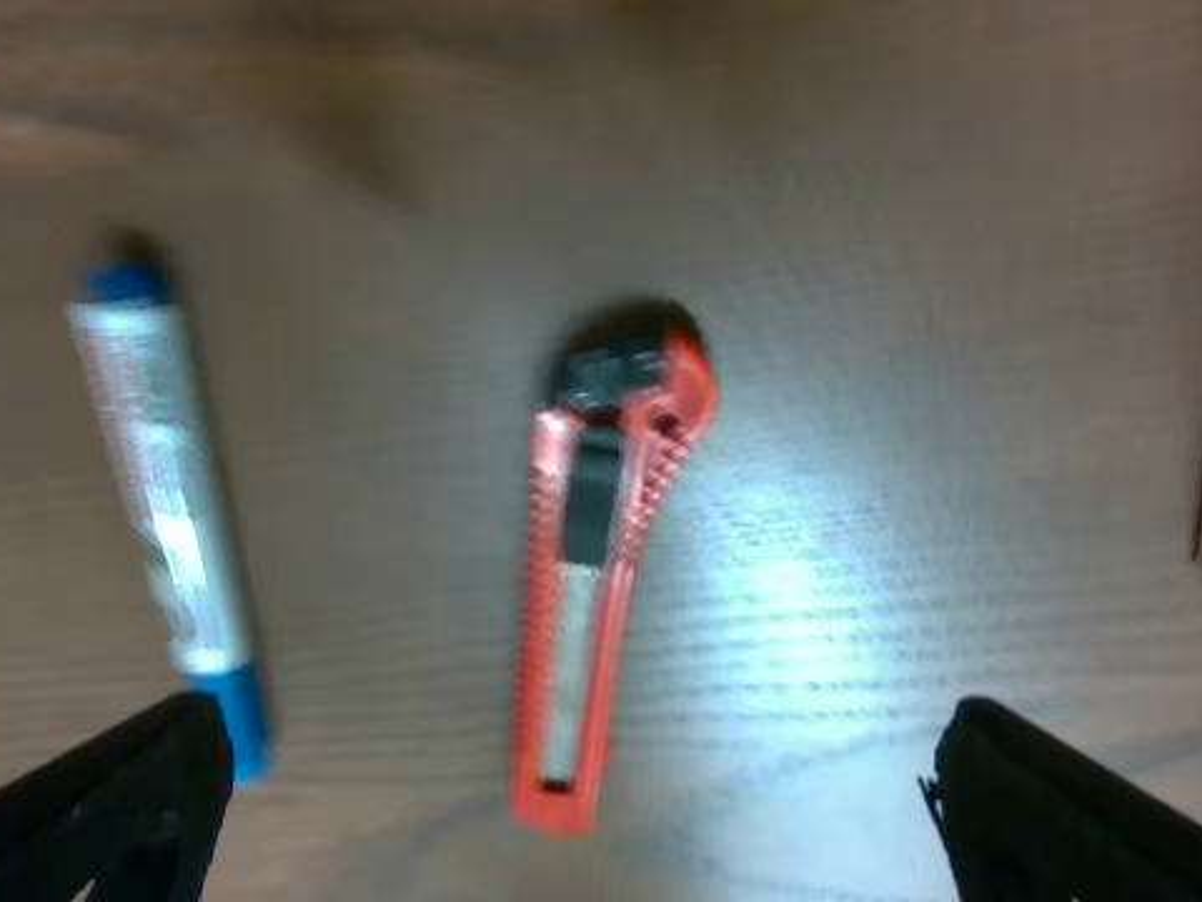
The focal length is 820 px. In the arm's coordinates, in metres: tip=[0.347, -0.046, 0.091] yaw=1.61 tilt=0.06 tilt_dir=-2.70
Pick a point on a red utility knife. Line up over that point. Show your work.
Red utility knife: pixel (632, 397)
Going straight down, the gripper lands at: (581, 452)
Gap right in the image ~ 0.011 m
Gap up in the image ~ 0.013 m
Image right, in the arm's axes = (cos(yaw), sin(yaw)) = (cos(1.61), sin(1.61)) = (-0.039, 0.999)
Image up, in the arm's axes = (-sin(yaw), cos(yaw)) = (-0.999, -0.039)
Move = gap right * image right + gap up * image up = 0.011 * (-0.039, 0.999) + 0.013 * (-0.999, -0.039) = (-0.013, 0.010) m
Target = tip + move = (0.347, -0.046) + (-0.013, 0.010) = (0.334, -0.036) m
Length of the move = sqrt((-0.013)**2 + 0.010**2) = 0.016 m
Lined up already (within 0.02 m)? 0.016 < 0.02, so yes
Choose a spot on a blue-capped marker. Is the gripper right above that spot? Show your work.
Blue-capped marker: pixel (126, 316)
Going straight down, the gripper lands at: (581, 452)
Gap right in the image ~ -0.092 m
Gap up in the image ~ 0.029 m
Image right, in the arm's axes = (cos(yaw), sin(yaw)) = (cos(1.61), sin(1.61)) = (-0.039, 0.999)
Image up, in the arm's axes = (-sin(yaw), cos(yaw)) = (-0.999, -0.039)
Move = gap right * image right + gap up * image up = -0.092 * (-0.039, 0.999) + 0.029 * (-0.999, -0.039) = (-0.025, -0.093) m
Target = tip + move = (0.347, -0.046) + (-0.025, -0.093) = (0.322, -0.139) m
Length of the move = sqrt((-0.025)**2 + (-0.093)**2) = 0.096 m
Lined up (within 0.02 m)? 0.096 >= 0.02, so no
